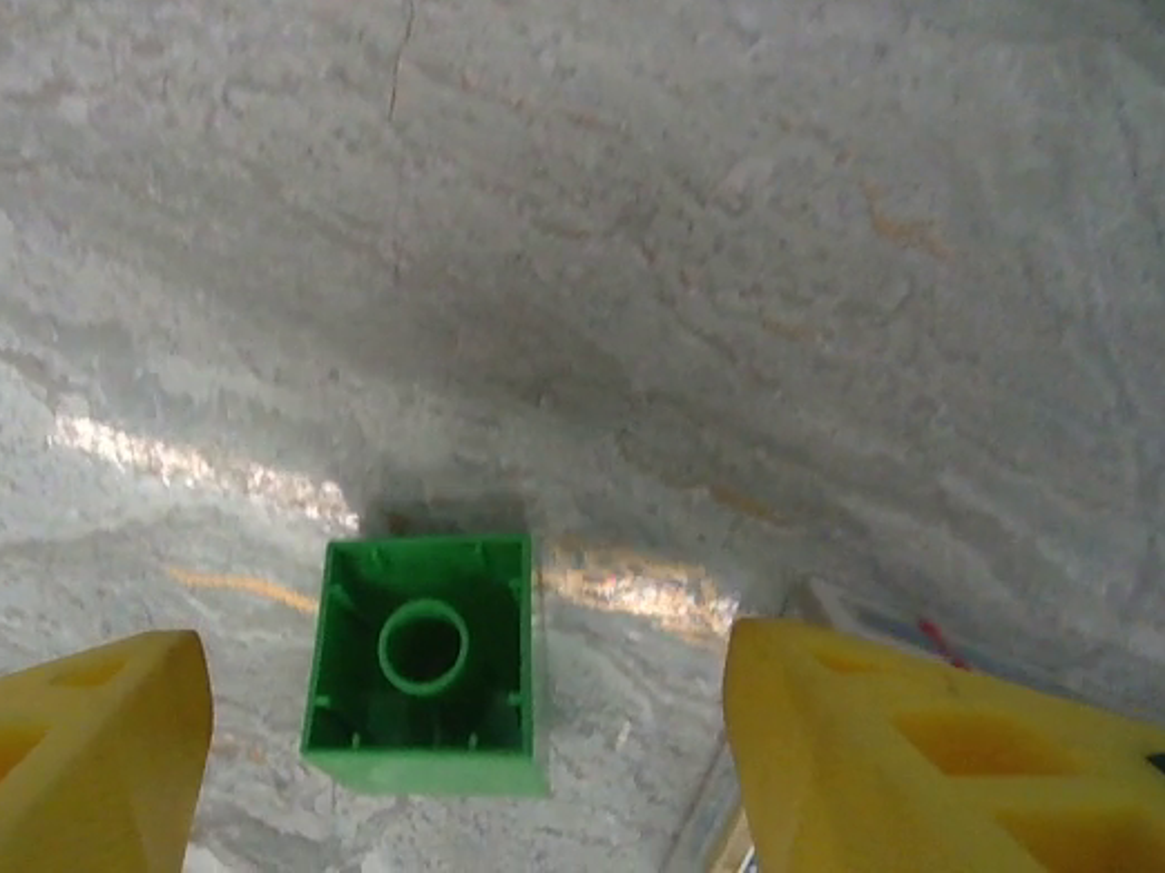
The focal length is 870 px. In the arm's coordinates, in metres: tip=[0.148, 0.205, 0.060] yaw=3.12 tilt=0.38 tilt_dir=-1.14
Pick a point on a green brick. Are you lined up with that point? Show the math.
Green brick: pixel (422, 662)
Going straight down, the gripper lands at: (508, 553)
Error right in the image ≈ -0.015 m
Error up in the image ≈ -0.019 m
Image right, in the arm's axes = (cos(yaw), sin(yaw)) = (cos(3.12), sin(3.12)) = (-1.000, 0.022)
Image up, in the arm's axes = (-sin(yaw), cos(yaw)) = (-0.022, -1.000)
Move = error right × image right + error up × image up = -0.015 × (-1.000, 0.022) + (-0.019) × (-0.022, -1.000) = (0.015, 0.019) m
Goal = tip + move = (0.148, 0.205) + (0.015, 0.019) = (0.163, 0.224) m
Distance to move = √(0.015² + 0.019²) = 0.024 m
Lined up (within 0.02 m)? 0.024 ≥ 0.02, so no
